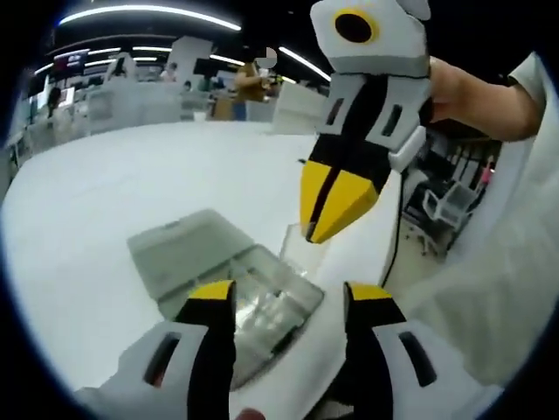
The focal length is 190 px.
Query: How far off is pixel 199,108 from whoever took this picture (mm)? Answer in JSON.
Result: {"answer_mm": 2394}
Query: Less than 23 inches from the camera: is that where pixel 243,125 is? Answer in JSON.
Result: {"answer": false}
